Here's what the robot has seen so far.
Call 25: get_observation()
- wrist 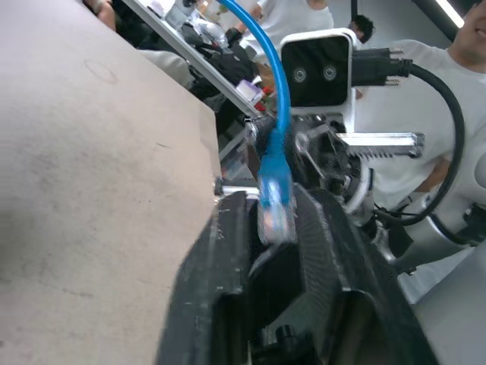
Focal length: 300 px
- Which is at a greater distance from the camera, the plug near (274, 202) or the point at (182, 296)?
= plug near (274, 202)
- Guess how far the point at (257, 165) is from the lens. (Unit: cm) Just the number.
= 10.2
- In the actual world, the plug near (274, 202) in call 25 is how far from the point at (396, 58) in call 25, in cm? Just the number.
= 14.4
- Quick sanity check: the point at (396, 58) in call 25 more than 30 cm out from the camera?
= no
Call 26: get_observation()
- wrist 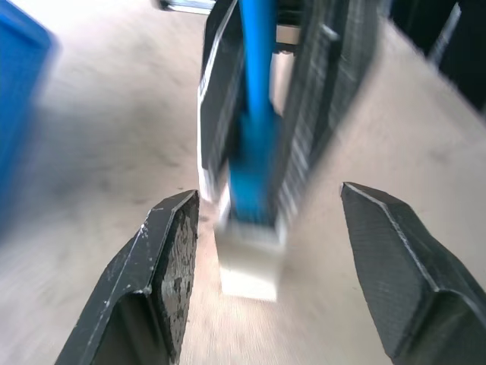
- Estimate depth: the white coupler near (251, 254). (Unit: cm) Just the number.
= 9.9
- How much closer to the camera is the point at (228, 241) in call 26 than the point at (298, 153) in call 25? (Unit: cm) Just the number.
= 2.3
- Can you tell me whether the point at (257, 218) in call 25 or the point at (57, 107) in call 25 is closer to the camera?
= point at (257, 218) in call 25
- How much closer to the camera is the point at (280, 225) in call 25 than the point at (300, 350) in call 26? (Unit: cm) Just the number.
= 2.8
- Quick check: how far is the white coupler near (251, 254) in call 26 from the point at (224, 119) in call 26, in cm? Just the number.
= 4.5
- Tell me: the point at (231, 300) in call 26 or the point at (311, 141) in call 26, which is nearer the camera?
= point at (311, 141) in call 26
